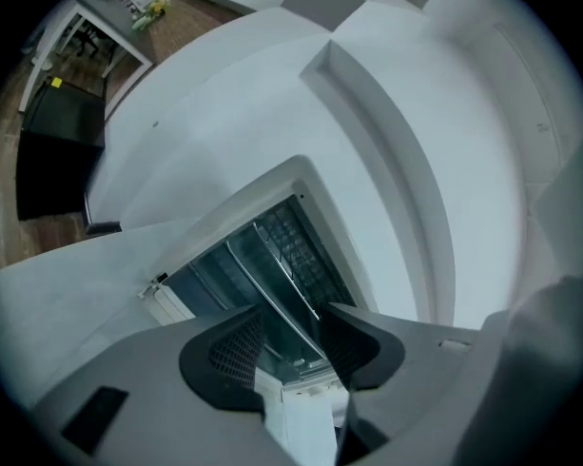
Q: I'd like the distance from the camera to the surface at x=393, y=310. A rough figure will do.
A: 0.59 m
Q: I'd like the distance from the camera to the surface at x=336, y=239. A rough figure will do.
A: 0.13 m
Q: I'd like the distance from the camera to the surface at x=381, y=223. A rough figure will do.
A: 0.52 m
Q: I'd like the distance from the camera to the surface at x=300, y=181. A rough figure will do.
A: 0.12 m
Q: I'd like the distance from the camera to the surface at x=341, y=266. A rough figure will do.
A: 0.14 m
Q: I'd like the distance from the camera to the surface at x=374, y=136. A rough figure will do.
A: 0.46 m
